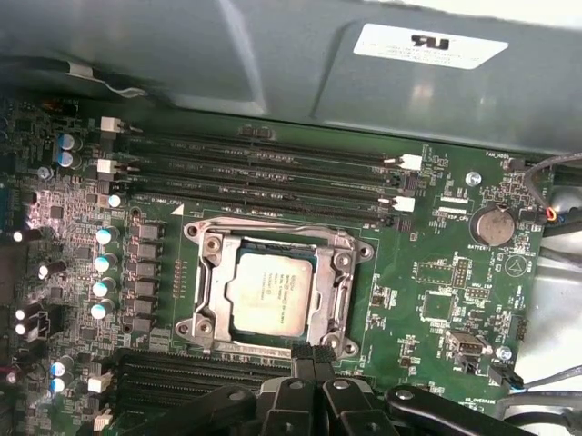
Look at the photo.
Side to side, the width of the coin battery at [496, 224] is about 0.9 inches.
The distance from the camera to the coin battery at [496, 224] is 7.6 inches.
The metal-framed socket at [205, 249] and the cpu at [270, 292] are 1.6 inches apart.
